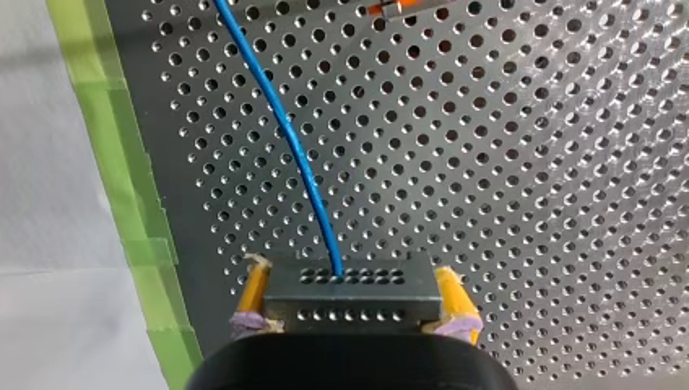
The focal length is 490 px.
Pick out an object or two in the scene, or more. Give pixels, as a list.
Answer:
- connector [350, 298]
- blue cable [290, 135]

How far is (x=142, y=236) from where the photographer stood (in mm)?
400

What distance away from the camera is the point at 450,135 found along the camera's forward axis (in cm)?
35.0

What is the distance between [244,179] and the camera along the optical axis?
0.37 m

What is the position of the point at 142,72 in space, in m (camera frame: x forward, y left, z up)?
(0.342, 0.142, 0.095)

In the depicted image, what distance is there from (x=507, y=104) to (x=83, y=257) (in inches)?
14.21

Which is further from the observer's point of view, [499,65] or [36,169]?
[36,169]

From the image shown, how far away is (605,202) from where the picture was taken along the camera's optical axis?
35.7cm

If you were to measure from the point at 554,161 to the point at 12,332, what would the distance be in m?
0.51

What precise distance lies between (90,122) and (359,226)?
214 mm

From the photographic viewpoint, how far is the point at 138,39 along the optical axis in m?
0.33

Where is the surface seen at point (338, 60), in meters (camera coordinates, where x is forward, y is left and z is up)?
(0.329, 0.005, 0.099)

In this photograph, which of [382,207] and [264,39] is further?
[382,207]

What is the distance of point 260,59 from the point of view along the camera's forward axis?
33.2 centimetres

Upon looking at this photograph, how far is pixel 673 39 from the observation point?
308 mm

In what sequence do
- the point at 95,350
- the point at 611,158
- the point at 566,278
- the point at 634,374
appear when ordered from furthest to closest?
the point at 95,350
the point at 634,374
the point at 566,278
the point at 611,158

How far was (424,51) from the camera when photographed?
32.2 cm

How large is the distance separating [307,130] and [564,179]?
18.8 centimetres
